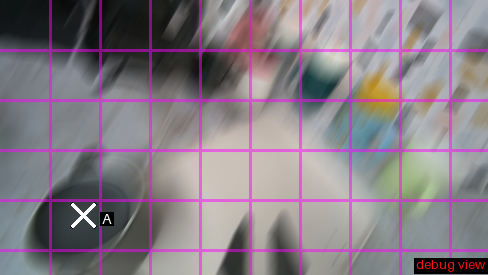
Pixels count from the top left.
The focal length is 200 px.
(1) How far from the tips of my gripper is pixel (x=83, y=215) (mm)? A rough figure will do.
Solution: Approximately 174 millimetres
